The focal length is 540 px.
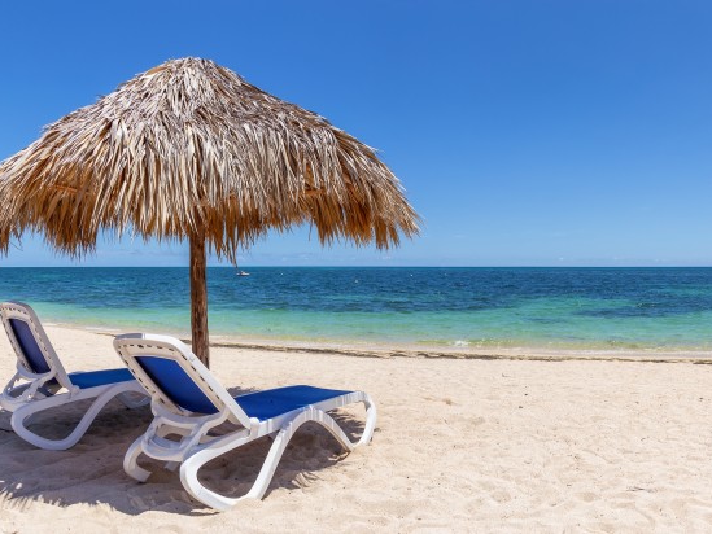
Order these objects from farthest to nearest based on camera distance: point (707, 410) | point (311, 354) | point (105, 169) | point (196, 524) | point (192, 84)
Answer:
point (311, 354)
point (707, 410)
point (192, 84)
point (105, 169)
point (196, 524)

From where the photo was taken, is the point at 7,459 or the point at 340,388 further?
the point at 340,388

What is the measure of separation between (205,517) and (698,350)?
1047cm

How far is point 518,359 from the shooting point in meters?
8.33

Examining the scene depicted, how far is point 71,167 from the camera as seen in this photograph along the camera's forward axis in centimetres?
322

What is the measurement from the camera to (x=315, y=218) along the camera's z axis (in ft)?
14.8

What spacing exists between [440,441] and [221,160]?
2348 millimetres

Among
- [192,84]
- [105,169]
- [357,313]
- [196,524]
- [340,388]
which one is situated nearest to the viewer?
[196,524]

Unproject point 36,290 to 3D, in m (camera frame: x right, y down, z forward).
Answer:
(-20.63, 1.56, 36.36)

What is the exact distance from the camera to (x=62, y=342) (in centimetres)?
981

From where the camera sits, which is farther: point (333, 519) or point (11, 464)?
point (11, 464)

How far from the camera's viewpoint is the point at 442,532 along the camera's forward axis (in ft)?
7.80

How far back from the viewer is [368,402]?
3.72 meters

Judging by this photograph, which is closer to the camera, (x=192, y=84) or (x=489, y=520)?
(x=489, y=520)

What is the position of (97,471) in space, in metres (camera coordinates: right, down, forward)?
(-1.47, 1.17, 3.19)

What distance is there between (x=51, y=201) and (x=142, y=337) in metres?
2.04

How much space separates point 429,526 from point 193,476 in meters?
1.11

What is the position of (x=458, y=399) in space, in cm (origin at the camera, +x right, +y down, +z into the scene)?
(96, 124, 501)

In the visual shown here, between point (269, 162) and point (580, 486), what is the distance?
254 centimetres

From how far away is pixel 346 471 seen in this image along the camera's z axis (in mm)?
3170

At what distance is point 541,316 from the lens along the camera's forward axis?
1693 centimetres

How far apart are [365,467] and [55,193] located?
2.88 m

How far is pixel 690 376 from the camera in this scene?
657 cm
